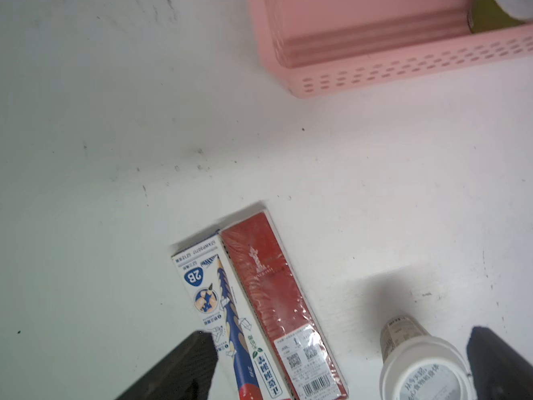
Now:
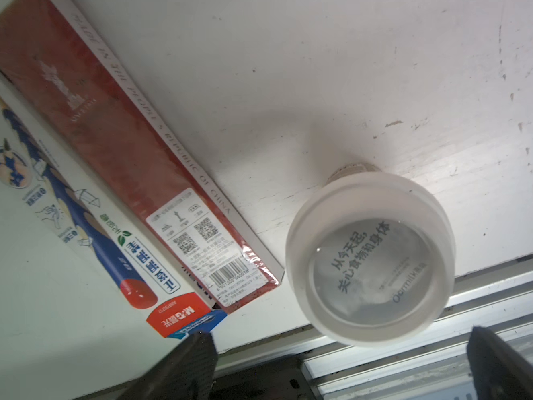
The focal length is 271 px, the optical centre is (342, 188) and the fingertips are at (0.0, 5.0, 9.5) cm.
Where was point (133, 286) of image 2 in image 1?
[249, 389]
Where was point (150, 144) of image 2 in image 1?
[294, 296]
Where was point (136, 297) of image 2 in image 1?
[248, 399]
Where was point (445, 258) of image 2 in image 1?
[467, 389]
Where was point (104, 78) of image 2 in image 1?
[281, 259]
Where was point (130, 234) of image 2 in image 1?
[262, 350]
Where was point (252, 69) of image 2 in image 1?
[353, 257]
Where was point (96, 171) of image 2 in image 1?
[256, 308]
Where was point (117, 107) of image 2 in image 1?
[282, 274]
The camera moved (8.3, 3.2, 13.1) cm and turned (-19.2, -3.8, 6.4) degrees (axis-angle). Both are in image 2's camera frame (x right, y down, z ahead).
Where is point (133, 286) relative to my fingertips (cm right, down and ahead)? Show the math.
Same point in image 1: (249, 389)
Lens distortion: small
Without the rotation = (249, 389) rotated by (19.2, 3.8, -6.4) degrees = (296, 277)
Parallax in x = 296 - 133 = 163 px
Pixels from centre = 296 - 342 = -46 px
Depth = (focal length * move right - pixels from centre * move ahead) / parallax = (271 * 8.3 - (-46) * 13.1) / 163 = (2249.3 - (-602.6)) / 163 = 2851.9 / 163 = 17.5 cm
Right of the camera ≈ -13.5 cm
Down from the camera ≈ 5.9 cm
From the fingertips = (right, down, depth) - fingertips = (-13.5, 5.9, 17.5) - (0.0, 5.0, 9.5) = (-13.5, 0.9, 8.0) cm
Between the fingers? no
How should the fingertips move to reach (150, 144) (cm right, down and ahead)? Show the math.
Same point in image 1: (294, 296)
Lens distortion: small
Without the rotation = (294, 296) rotated by (19.2, 3.8, -6.4) degrees = (322, 203)
Parallax in x = 322 - 150 = 172 px
Pixels from centre = 322 - 342 = -20 px
Depth = (focal length * move right - pixels from centre * move ahead) / parallax = (271 * 8.3 - (-20) * 13.1) / 172 = (2249.3 - (-262)) / 172 = 2511.3 / 172 = 14.6 cm
Right of the camera ≈ -10.4 cm
Down from the camera ≈ -2.2 cm
From the fingertips = (right, down, depth) - fingertips = (-10.4, -2.2, 14.6) - (0.0, 5.0, 9.5) = (-10.4, -7.2, 5.1) cm
Between the fingers? no
